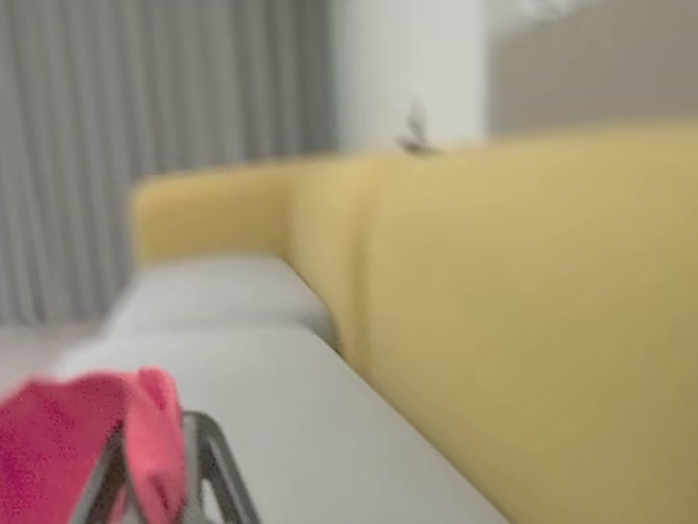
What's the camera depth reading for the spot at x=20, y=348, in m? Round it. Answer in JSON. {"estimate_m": 2.8}
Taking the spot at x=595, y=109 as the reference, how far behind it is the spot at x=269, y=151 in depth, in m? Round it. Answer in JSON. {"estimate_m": 2.3}
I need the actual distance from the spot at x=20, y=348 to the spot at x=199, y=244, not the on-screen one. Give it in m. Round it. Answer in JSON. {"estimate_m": 1.0}
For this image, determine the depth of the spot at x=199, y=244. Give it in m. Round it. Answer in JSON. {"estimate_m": 2.7}
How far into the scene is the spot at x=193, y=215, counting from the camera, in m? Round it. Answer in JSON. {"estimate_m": 2.7}
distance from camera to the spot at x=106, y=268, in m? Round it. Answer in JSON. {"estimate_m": 3.5}
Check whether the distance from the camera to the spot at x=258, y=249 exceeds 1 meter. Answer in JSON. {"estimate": true}
